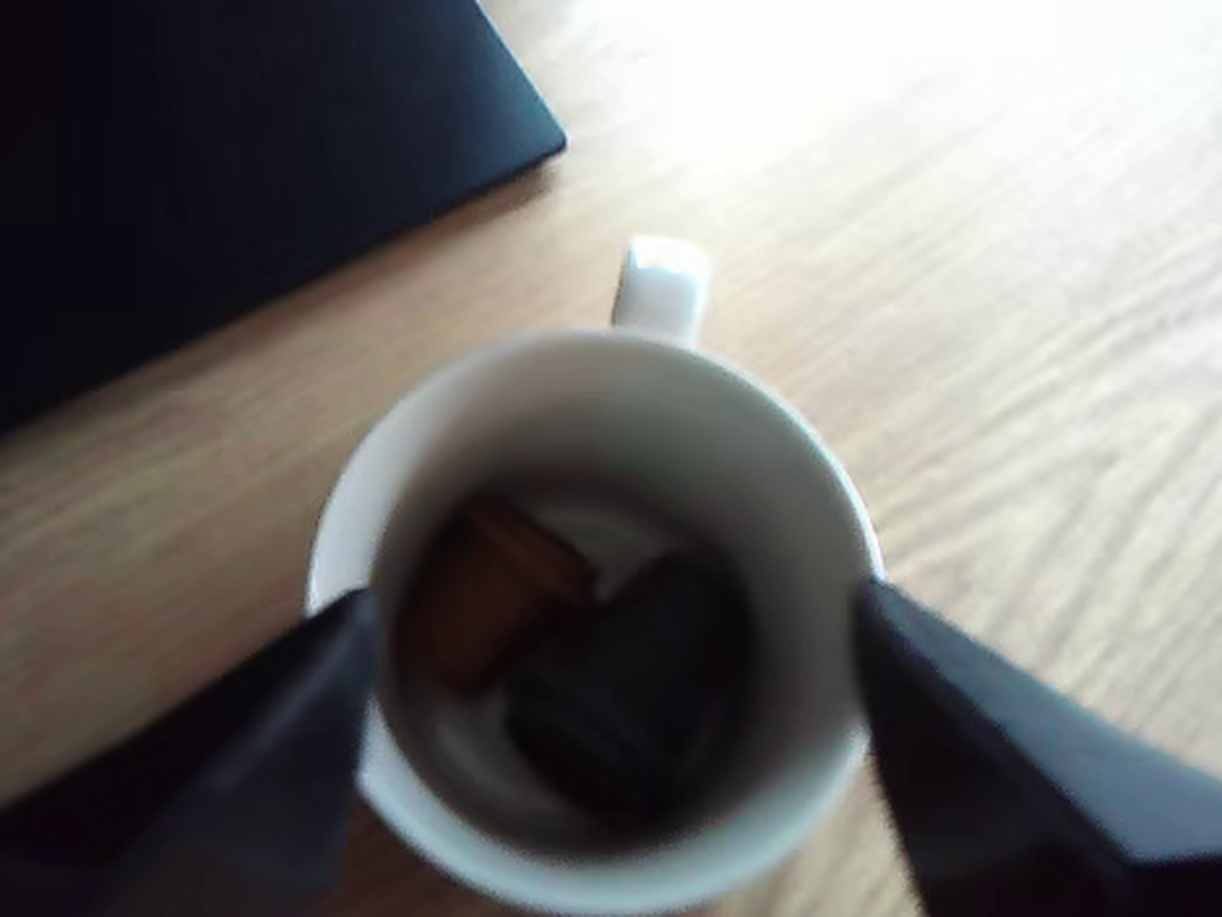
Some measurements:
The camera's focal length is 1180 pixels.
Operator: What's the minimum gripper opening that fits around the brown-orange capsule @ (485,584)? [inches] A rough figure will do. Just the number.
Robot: 1
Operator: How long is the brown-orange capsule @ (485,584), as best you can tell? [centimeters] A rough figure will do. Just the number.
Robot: 4
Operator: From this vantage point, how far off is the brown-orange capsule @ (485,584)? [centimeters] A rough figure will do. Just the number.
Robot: 22
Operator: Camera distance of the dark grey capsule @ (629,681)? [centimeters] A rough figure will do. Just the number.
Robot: 21
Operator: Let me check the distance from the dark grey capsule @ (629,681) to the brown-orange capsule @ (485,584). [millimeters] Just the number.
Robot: 31
